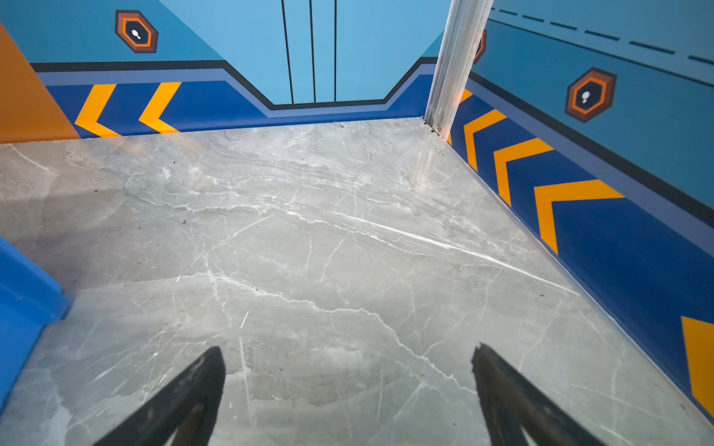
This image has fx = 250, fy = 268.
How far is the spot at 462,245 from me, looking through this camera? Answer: ~0.245 m
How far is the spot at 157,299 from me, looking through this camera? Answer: ~0.193 m
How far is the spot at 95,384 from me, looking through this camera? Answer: ~0.154 m
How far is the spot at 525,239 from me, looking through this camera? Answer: ~0.254 m
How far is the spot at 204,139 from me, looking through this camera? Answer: ~0.358 m
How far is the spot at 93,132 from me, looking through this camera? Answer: ~0.379 m
